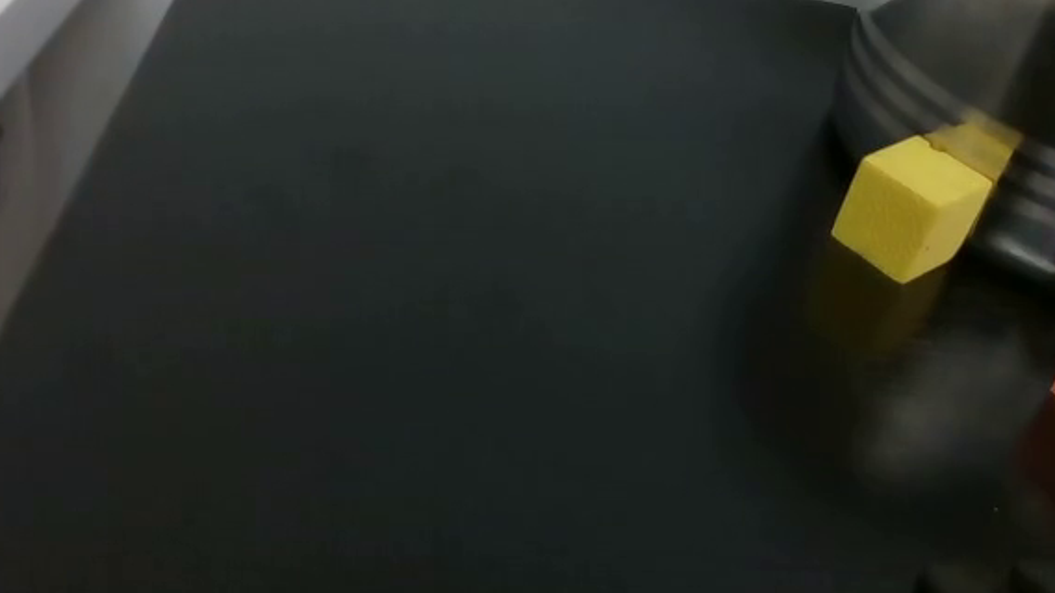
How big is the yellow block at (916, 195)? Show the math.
Physical size ≈ 5.1 cm
Edge pixels: (873, 264), (944, 153)
Size in the image = sqrt((944 - 873)^2 + (264 - 153)^2) = 132 px
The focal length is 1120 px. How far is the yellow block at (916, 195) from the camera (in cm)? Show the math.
Distance = focal length * physical size / size in the image = 1120 * 5.1 / 132 = 43.3 cm
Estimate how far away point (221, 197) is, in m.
0.392
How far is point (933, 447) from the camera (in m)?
0.362
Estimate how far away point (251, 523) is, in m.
0.285
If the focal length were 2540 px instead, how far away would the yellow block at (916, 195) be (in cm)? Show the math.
Distance = focal length * physical size / size in the image = 2540 * 5.1 / 132 = 98.1 cm
